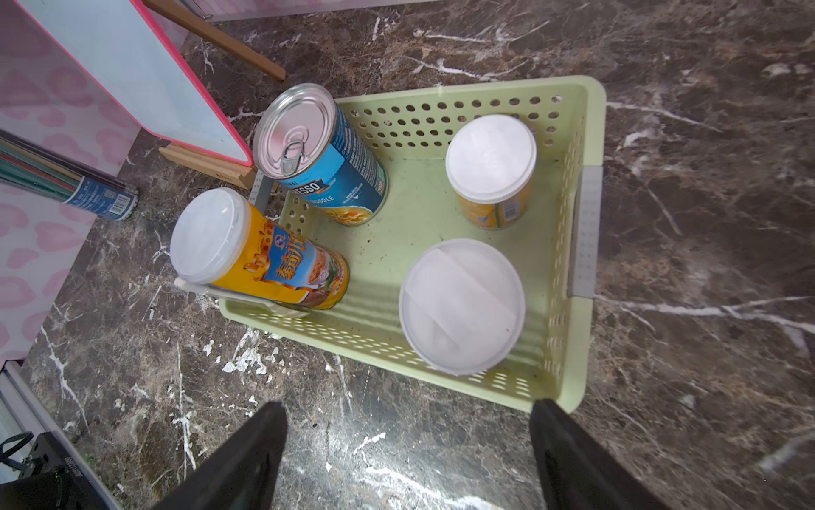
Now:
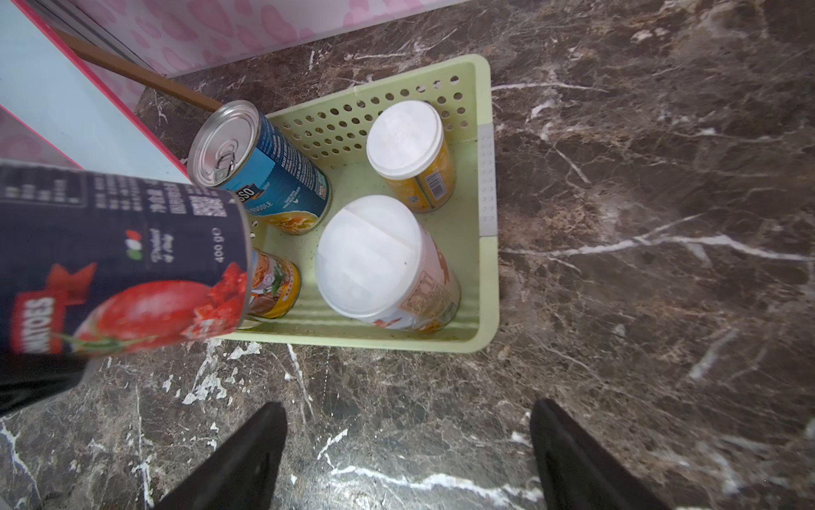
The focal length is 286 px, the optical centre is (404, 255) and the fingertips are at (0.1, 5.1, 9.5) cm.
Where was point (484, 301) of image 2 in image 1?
[571, 367]
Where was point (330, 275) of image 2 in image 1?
[415, 316]
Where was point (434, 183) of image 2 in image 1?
[510, 206]
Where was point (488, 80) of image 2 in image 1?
[600, 111]
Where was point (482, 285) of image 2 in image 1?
[571, 350]
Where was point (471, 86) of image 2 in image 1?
[576, 111]
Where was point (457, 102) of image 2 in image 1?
[550, 121]
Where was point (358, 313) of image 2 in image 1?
[441, 366]
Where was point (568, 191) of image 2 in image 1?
[654, 239]
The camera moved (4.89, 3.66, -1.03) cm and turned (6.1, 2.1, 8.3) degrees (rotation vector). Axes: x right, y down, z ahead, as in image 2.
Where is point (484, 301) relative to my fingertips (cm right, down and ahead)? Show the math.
In image 1: (571, 367)
Lens distortion: small
With the camera's turn undone = (571, 367) rotated by (-6.1, -2.1, -8.3) degrees = (581, 375)
Shift in x = 581 − 484 = 97 px
Pixels from centre = 581 − 404 = 177 px
Depth = (focal length × move right − pixels from centre × move ahead) / shift = (286 × 4.89 − 177 × (-1.03)) / 97 = (1398.54 − (-182.31)) / 97 = 1580.85 / 97 = 16.3 cm
Right of the camera = (x − centre x) × depth / focal length = (484 − 404) × 16.3 / 286 = 4.6 cm
Down from the camera = (y − centre y) × depth / focal length = (301 − 255) × 16.3 / 286 = 2.6 cm
Offset = (right, down, depth) − fingertips = (4.6, 2.6, 16.3) − (0.1, 5.1, 9.5) = (4.5, -2.5, 6.8) cm
Would closing now pinch that exact spot? no
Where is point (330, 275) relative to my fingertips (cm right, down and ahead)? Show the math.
In image 1: (415, 316)
Lens distortion: small
With the camera's turn undone = (415, 316) rotated by (-6.1, -2.1, -8.3) degrees = (416, 347)
Shift in x = 416 − 330 = 86 px
Pixels from centre = 416 − 404 = 12 px
Depth = (focal length × move right − pixels from centre × move ahead) / shift = (286 × 4.89 − 12 × (-1.03)) / 86 = (1398.54 − (-12.36)) / 86 = 1410.9 / 86 = 16.4 cm
Right of the camera = (x − centre x) × depth / focal length = (330 − 404) × 16.4 / 286 = -4.2 cm
Down from the camera = (y − centre y) × depth / focal length = (275 − 255) × 16.4 / 286 = 1.1 cm
Offset = (right, down, depth) − fingertips = (-4.2, 1.1, 16.4) − (0.1, 5.1, 9.5) = (-4.3, -4.0, 6.9) cm
Would closing now pinch that exact spot? no
